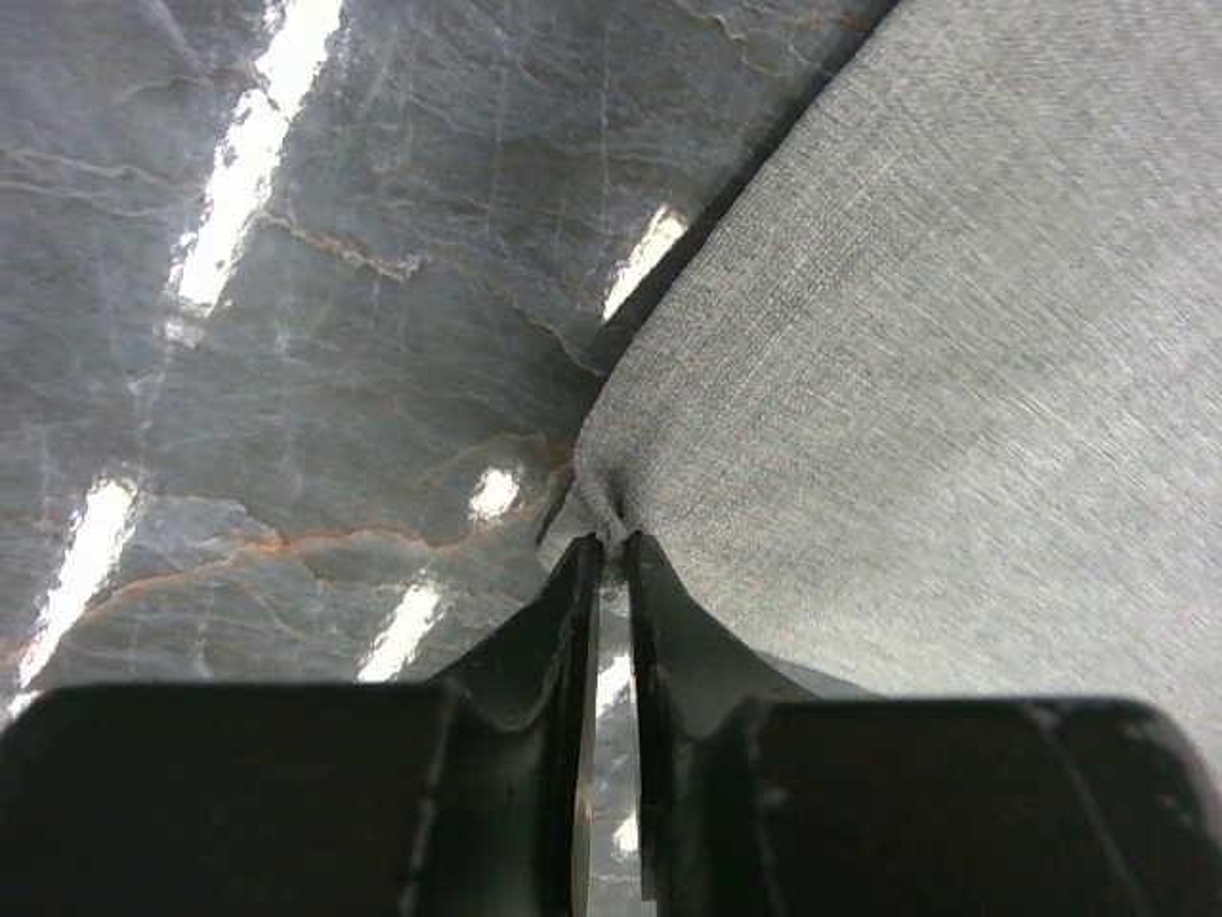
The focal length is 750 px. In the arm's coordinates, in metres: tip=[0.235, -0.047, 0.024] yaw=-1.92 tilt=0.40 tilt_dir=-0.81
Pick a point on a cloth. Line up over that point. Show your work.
Cloth: at (909, 421)
Going straight down, the gripper lands at: (605, 528)
Offset right in the picture: about 0.069 m
Offset up in the picture: about 0.016 m
Picture right, in the arm's axes = (cos(yaw), sin(yaw)) = (cos(-1.92), sin(-1.92)) = (-0.342, -0.940)
Picture up, in the arm's axes = (-sin(yaw), cos(yaw)) = (0.940, -0.342)
Move = offset right * picture right + offset up * picture up = 0.069 * (-0.342, -0.940) + 0.016 * (0.940, -0.342) = (-0.009, -0.070) m
Goal = tip + move = (0.235, -0.047) + (-0.009, -0.070) = (0.226, -0.117) m
Length of the move = sqrt((-0.009)^2 + (-0.070)^2) = 0.071 m
Already lined up (within 0.02 m)? 0.071 >= 0.02, so no
